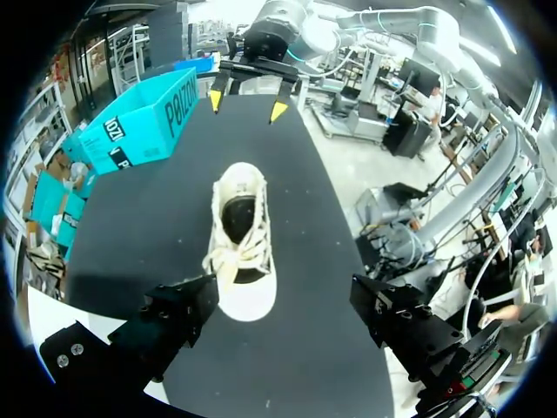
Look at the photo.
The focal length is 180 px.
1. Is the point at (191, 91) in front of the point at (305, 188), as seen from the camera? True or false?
False
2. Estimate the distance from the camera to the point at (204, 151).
About 16.2 inches
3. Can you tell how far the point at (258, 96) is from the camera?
About 25.7 inches
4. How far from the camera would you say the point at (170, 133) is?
About 14.6 inches
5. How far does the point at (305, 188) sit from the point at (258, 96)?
About 21.0 inches
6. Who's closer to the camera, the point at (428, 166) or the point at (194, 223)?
The point at (194, 223)
